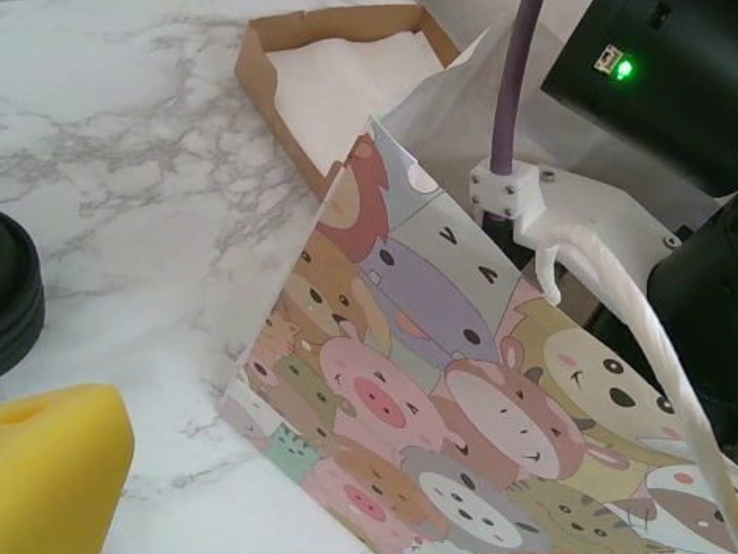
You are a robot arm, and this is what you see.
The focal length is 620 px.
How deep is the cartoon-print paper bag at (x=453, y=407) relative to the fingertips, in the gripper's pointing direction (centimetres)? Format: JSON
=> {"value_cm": 9.7}
